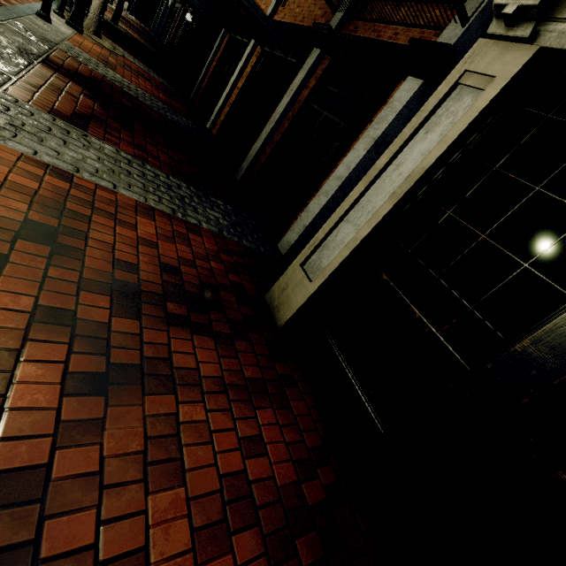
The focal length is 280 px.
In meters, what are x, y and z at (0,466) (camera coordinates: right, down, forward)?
(-1.13, 0.73, 1.13)

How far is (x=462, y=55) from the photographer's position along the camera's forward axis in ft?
11.9

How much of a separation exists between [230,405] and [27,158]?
2896 millimetres

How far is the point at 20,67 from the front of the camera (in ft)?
12.7

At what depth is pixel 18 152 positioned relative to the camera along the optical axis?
2588mm

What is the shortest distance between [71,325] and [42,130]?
8.77ft

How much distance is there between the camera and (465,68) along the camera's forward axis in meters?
2.27

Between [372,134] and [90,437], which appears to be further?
[372,134]

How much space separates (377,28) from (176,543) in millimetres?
6853

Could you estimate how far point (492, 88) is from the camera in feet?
6.81

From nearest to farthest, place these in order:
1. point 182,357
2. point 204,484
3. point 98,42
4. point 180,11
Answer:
point 204,484 < point 182,357 < point 98,42 < point 180,11

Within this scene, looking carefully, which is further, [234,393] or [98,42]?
[98,42]

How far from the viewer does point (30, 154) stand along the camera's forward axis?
8.64 feet

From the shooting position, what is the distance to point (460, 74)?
2.29 m

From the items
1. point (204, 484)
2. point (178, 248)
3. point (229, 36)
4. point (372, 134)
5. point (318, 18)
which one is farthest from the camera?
point (229, 36)

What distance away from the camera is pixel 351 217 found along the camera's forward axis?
2.83 metres

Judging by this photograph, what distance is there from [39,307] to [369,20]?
255 inches

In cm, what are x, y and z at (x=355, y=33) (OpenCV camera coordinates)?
(133, -461, 522)

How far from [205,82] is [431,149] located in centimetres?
1245

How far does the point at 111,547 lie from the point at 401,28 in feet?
21.3

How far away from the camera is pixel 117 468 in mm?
1352

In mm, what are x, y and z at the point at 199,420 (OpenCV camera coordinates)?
(-525, 865, 1779)

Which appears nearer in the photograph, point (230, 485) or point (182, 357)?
point (230, 485)
